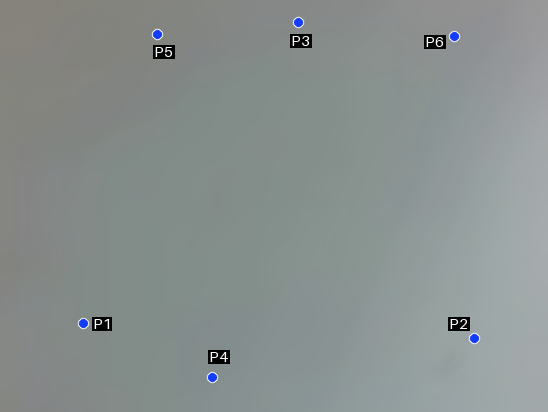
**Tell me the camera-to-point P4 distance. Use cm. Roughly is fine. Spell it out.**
thirty-nine centimetres

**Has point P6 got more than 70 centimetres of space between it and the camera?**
no

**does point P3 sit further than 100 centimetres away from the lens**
no

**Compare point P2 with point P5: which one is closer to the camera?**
point P2

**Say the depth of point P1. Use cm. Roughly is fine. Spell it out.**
forty centimetres

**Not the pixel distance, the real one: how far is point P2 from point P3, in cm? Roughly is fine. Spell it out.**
twenty centimetres

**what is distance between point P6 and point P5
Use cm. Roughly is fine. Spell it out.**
sixteen centimetres

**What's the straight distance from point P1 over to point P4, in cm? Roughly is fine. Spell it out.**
six centimetres

